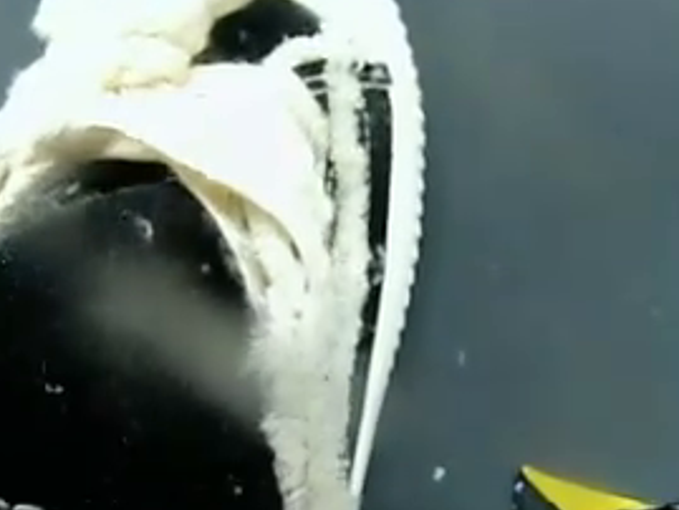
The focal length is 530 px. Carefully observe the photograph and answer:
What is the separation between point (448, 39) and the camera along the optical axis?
157mm

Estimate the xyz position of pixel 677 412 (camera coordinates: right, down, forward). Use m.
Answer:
(0.122, 0.054, 0.159)

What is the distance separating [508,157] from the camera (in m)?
0.158

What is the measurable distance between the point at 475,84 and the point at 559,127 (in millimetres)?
30

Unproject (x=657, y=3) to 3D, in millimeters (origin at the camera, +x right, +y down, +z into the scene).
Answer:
(119, -97, 160)

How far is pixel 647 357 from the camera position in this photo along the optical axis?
15.9 centimetres

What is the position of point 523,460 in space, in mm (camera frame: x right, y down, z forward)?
(60, 66, 157)

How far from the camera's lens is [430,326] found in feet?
0.513

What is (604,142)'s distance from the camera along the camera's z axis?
15.9 cm

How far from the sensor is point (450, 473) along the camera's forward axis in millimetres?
157

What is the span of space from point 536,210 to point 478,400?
6.1 cm

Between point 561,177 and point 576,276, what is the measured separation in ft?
0.103

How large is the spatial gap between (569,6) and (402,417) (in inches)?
5.84

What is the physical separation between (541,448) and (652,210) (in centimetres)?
8.8

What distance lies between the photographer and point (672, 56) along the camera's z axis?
0.160 meters

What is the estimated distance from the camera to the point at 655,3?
0.160m

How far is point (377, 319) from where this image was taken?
5.96 inches

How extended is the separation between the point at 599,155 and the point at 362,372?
10.3 cm
